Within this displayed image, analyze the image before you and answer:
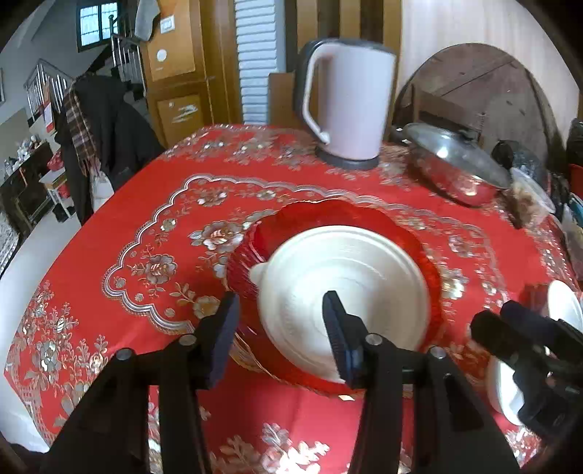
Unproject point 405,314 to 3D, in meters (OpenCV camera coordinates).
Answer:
(0.110, 0.066, 0.167)

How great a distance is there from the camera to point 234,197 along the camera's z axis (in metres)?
0.341

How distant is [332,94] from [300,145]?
16.5 centimetres

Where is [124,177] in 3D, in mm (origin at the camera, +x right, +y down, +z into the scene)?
(-527, -208, 604)

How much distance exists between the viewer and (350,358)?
0.072 m

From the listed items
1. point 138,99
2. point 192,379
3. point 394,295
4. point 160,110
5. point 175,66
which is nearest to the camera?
point 192,379

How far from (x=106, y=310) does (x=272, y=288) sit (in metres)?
0.212

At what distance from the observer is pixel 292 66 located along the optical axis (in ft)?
2.576

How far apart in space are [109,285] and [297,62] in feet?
1.386

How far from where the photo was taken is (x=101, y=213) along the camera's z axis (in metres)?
0.336

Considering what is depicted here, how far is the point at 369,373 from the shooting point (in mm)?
65

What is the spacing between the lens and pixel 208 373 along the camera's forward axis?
6.4 centimetres

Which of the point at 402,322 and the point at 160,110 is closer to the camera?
the point at 402,322

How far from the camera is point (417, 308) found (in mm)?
161

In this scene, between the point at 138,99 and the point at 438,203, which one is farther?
the point at 138,99

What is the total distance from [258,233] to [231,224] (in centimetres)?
9.4

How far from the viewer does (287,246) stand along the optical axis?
0.202 meters

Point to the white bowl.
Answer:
(343,288)
